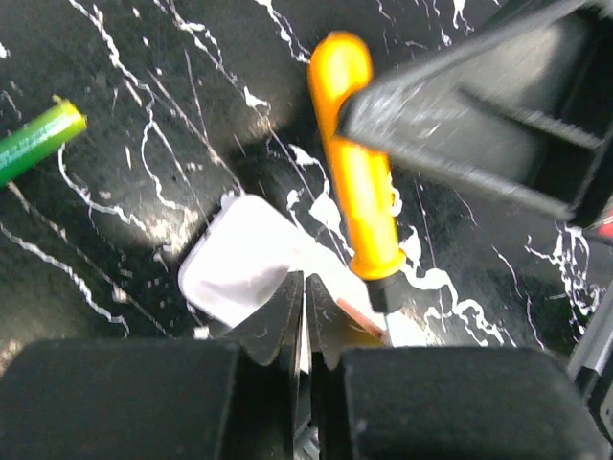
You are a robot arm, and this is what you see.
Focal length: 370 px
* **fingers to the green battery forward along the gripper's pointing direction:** 2 centimeters.
